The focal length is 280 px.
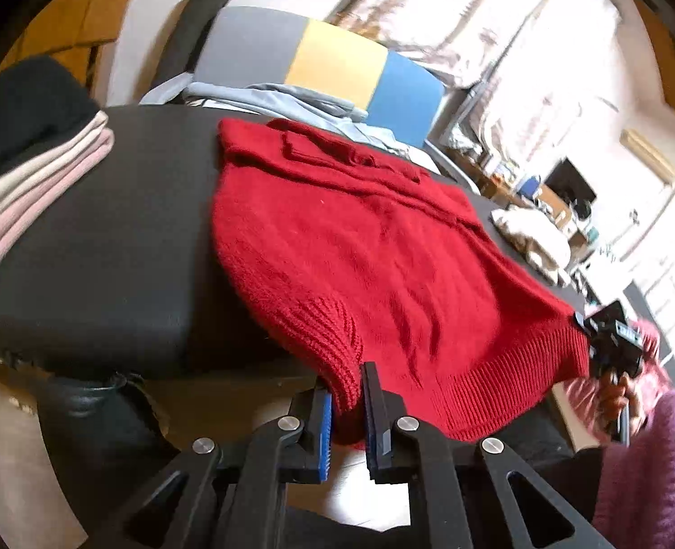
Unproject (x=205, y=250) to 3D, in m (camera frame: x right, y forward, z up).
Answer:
(-0.119, 0.229, 0.023)

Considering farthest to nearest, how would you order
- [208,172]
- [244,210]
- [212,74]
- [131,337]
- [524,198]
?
[524,198]
[212,74]
[208,172]
[244,210]
[131,337]

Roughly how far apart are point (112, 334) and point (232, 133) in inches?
12.92

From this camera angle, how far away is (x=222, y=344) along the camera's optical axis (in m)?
0.186

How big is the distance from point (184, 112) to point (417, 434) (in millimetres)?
637

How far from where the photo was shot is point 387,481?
0.060 meters

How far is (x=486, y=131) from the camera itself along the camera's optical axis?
1.371m

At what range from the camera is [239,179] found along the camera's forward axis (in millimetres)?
292

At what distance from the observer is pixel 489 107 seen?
4.045 ft

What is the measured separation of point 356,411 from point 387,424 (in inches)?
0.81

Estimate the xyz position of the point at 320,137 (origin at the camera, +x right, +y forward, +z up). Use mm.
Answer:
(-29, 414, 225)

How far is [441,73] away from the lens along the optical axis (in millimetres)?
1103

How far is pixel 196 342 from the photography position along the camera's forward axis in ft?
0.582

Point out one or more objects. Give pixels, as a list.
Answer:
- red knit sweater (368, 250)
- black padded tabletop (98, 259)

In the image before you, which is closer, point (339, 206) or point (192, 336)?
point (192, 336)

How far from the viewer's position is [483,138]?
1.403 m

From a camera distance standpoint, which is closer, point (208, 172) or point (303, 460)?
point (303, 460)

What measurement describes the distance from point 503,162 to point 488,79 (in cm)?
56.6
